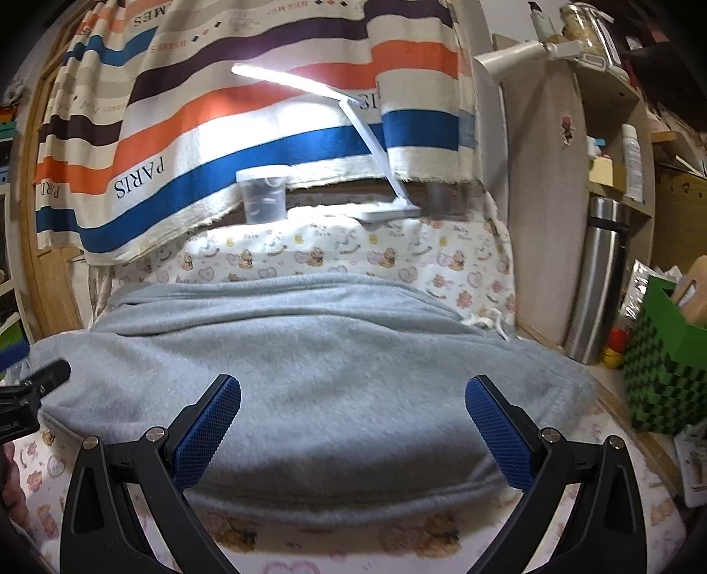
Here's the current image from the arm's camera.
Question: From the camera, how far is the lit white desk lamp at pixel (377, 153)?
Answer: 444 mm

Question: Less than 240 mm from the camera: is that where the striped blanket at pixel (221, 145) is? Reply YES or NO.
Answer: NO

Question: What's the depth to the spot at pixel (514, 239)?
Answer: 447 mm

Question: The spot at pixel (552, 266) vs the spot at pixel (370, 320), which is nearer the lens?
Answer: The spot at pixel (370, 320)

